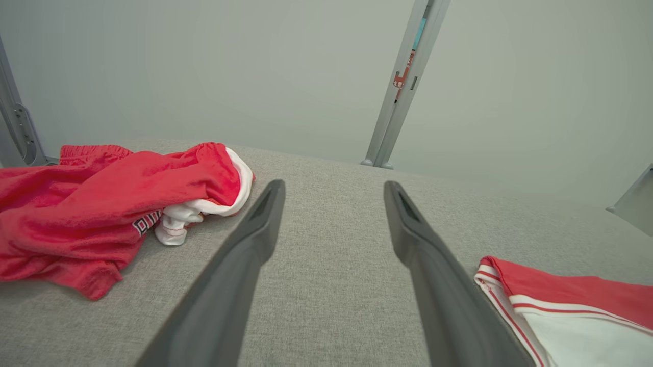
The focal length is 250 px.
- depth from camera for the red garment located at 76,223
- It's about 15.9 centimetres away.
